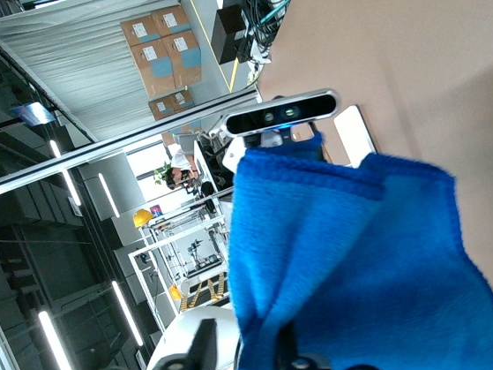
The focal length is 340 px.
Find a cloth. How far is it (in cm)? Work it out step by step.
Location: (350, 253)
Opposite edges: (230, 283), (479, 271)
Size in pixels = √((479 - 230)² + (283 - 271)²) = 249 px
Real size ≈ 11.5 cm
Depth = focal length · real size / size in pixels = 340 · 11.5 / 249 = 15.7 cm
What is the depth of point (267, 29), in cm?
98.3
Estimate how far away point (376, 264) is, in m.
0.157
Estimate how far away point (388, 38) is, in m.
0.600
